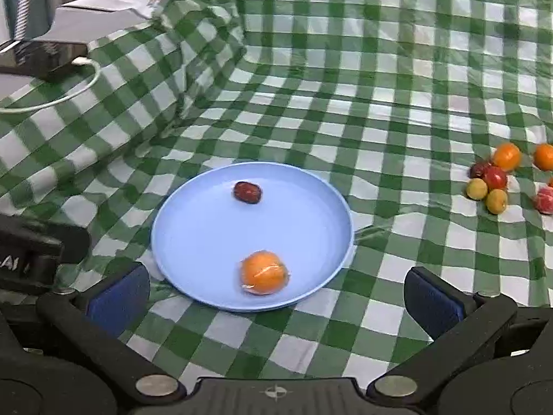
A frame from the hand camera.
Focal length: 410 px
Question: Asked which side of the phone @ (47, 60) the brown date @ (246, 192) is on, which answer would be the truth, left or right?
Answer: Right.

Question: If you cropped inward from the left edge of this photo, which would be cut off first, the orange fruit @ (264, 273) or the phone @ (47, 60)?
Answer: The phone.

